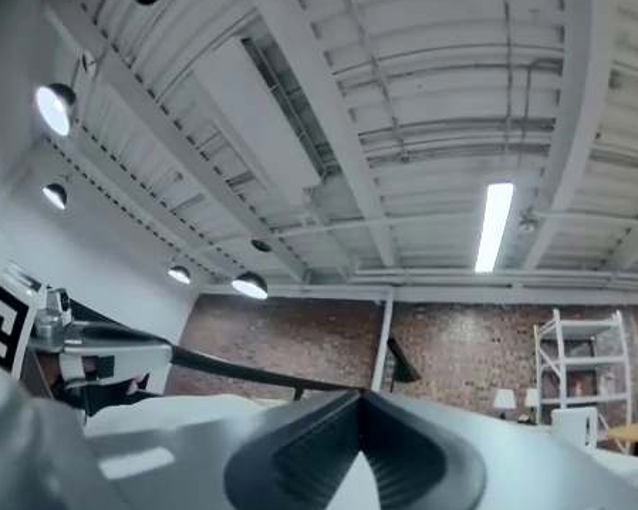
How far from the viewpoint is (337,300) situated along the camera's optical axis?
371.6 cm

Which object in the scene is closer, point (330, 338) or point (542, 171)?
point (542, 171)

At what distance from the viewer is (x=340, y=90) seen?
1623mm

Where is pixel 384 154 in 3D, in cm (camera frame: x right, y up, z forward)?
(60.0, 99.8, 196.6)

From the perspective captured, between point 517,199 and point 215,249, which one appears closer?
point 517,199

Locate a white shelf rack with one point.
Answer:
(588, 361)

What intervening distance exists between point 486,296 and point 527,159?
6.317ft

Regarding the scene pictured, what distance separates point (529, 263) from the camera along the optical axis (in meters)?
1.813

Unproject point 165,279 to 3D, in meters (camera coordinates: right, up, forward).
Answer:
(-4.115, -0.517, 5.301)

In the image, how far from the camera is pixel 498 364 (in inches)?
73.83

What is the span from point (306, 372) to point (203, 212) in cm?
325.9

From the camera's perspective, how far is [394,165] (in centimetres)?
202.3

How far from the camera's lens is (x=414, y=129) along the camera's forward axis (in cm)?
167.2

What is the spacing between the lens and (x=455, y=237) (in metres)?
2.456

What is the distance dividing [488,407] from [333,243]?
2.938 metres

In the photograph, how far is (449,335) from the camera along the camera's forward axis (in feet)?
7.944

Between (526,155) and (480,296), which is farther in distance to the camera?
(480,296)

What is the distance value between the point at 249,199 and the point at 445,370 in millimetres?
3588
